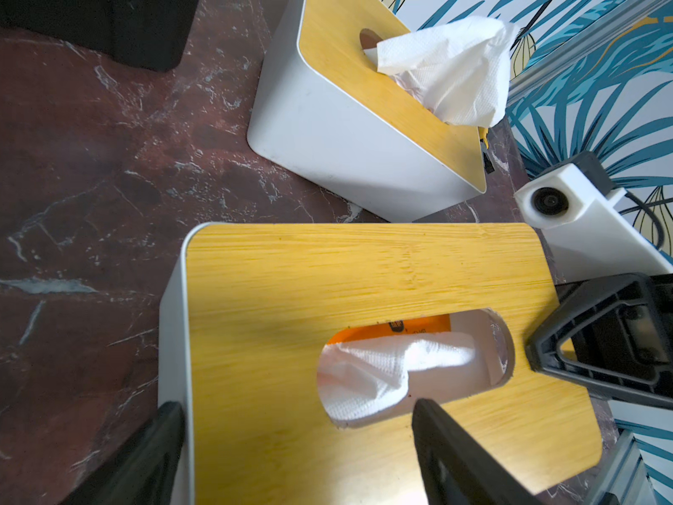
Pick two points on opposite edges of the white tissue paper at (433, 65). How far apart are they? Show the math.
True span ≈ 10.2 cm
Endpoints: (367, 55), (509, 77)
Span in the image = √((509 - 367)² + (77 - 55)²) = 144 px
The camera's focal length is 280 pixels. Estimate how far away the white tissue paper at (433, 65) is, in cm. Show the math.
Depth = focal length · true span / span in the image = 280 · 10.2 / 144 = 19.8 cm
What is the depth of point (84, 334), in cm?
15.8
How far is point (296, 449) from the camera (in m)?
0.100
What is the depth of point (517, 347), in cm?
15.0
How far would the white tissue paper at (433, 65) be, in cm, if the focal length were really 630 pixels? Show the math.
Depth = focal length · true span / span in the image = 630 · 10.2 / 144 = 44.6 cm
